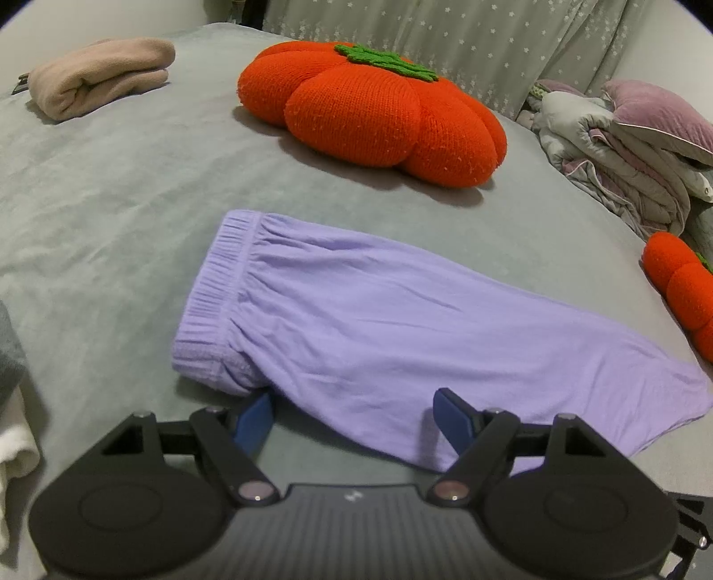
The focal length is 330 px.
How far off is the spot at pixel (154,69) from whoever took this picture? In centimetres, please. 33.6
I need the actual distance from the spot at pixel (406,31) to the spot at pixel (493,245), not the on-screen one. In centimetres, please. 207.7
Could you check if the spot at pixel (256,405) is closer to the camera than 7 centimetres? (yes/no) No
